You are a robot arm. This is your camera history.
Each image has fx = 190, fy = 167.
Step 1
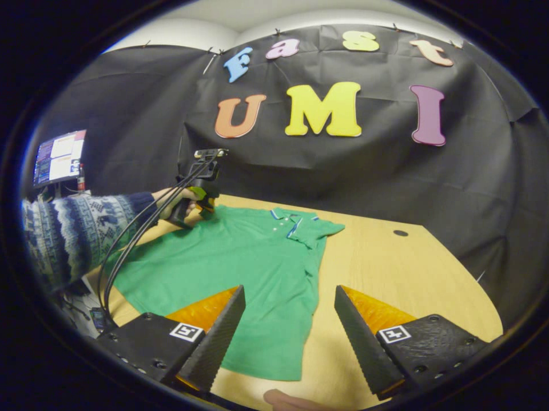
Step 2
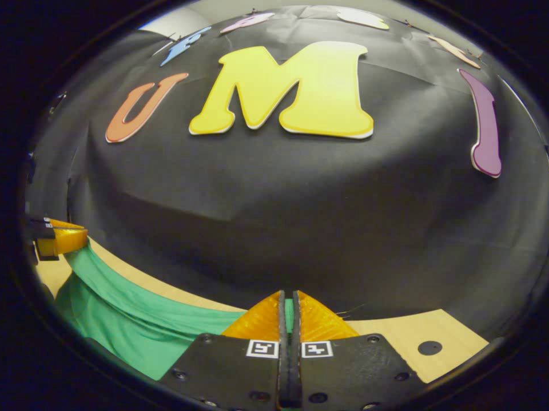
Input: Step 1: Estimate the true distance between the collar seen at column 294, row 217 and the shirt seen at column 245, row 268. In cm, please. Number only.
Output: 33.5
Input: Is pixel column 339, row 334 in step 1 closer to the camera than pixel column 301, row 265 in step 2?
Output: Yes
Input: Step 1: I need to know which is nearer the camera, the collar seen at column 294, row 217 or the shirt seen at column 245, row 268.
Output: shirt
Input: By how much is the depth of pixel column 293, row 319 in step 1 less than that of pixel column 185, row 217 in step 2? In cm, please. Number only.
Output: 13.7
